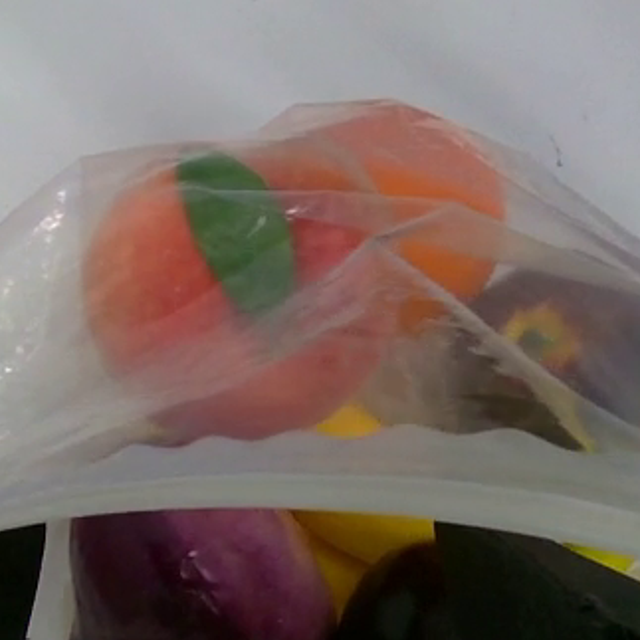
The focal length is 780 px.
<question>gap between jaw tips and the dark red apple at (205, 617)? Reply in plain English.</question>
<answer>That's about 2.1 cm.</answer>
